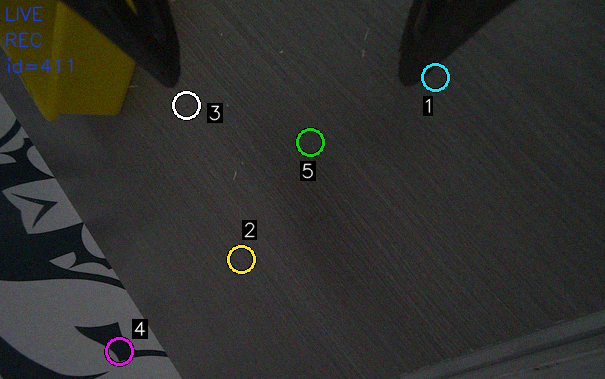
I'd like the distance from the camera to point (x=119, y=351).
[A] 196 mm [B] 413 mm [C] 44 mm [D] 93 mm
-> B
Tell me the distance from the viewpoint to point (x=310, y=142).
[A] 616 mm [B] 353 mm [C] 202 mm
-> C
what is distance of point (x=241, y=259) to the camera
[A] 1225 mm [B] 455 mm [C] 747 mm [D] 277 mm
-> D
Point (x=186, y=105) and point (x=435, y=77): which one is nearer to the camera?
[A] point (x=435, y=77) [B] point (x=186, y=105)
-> A
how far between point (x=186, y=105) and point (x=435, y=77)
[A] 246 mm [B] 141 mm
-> A
